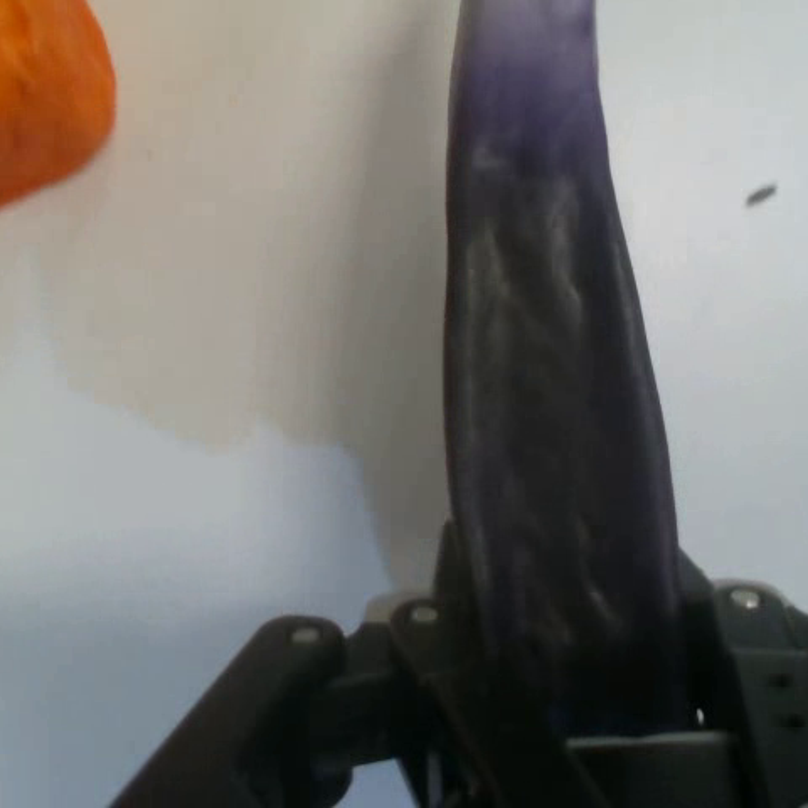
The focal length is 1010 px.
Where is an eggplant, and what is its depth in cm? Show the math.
Position in the image: (556, 436)
Endpoints: (444, 379), (648, 356)
Size in the image = √((648 − 444)² + (379 − 356)²) = 205 px
Physical size ≈ 3.2 cm
Depth = focal length × physical size ÷ size in the image = 1010 × 3.2 ÷ 205 = 15.8 cm
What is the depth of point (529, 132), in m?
0.166
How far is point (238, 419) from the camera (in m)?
0.242
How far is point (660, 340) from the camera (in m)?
0.249
